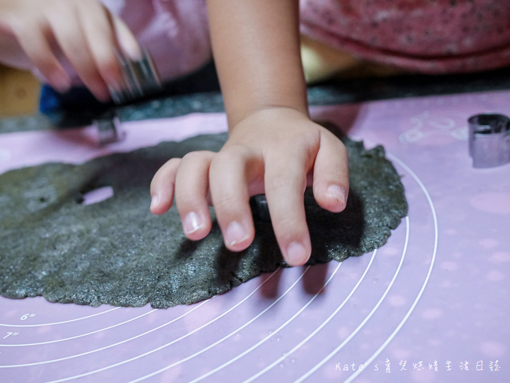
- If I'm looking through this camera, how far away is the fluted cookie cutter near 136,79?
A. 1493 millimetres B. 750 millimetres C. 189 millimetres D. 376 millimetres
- D
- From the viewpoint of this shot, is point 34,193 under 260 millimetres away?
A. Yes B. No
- B
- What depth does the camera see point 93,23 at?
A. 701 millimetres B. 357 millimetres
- B
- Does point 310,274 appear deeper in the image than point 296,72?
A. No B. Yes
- A
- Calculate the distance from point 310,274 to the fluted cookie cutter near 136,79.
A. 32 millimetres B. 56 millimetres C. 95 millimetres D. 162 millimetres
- D
